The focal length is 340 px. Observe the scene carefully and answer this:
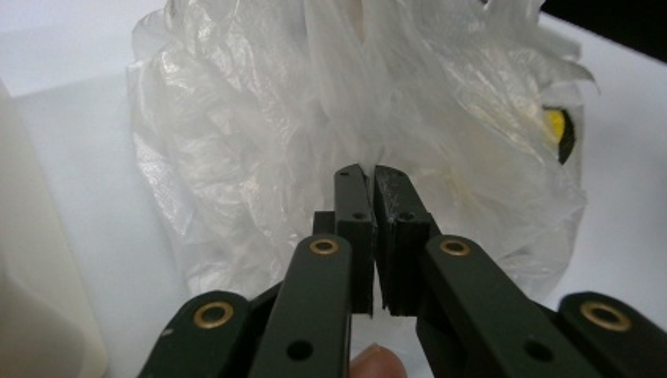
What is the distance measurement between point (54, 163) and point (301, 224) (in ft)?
0.39

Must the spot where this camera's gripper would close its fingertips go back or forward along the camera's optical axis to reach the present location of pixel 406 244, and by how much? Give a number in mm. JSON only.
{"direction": "back", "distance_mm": 37}

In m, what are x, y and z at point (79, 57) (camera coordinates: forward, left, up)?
(0.196, 0.147, 0.076)

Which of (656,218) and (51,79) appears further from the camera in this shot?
(51,79)

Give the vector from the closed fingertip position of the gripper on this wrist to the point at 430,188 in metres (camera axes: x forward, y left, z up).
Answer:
(0.000, -0.023, 0.008)

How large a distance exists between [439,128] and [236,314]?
0.08 metres

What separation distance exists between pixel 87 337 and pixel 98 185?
0.211 ft

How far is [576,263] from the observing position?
0.13m

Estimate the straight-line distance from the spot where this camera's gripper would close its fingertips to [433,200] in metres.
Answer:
0.02

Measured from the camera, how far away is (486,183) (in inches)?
4.42

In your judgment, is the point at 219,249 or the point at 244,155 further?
the point at 244,155

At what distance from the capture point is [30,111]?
0.543ft

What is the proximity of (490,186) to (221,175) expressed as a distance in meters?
0.10

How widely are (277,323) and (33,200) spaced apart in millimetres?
134

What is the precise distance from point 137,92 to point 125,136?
2.3cm

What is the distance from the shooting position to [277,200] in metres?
0.12

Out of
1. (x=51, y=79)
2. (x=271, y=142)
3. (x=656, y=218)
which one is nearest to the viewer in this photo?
(x=271, y=142)

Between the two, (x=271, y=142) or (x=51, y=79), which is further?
(x=51, y=79)

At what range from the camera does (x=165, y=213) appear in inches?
4.99

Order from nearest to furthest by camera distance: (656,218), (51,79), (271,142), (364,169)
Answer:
(364,169), (271,142), (656,218), (51,79)

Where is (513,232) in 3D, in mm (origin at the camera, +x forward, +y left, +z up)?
(117, -62, -15)

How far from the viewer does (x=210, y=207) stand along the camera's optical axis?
0.418 ft

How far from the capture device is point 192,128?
0.15 metres

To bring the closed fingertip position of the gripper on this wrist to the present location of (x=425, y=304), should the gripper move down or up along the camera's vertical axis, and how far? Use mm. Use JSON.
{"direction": "down", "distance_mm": 18}

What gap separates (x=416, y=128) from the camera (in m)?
0.11

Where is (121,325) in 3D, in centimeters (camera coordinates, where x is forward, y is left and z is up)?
(11.1, 6.9, -4.4)

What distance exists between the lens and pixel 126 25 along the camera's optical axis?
223mm
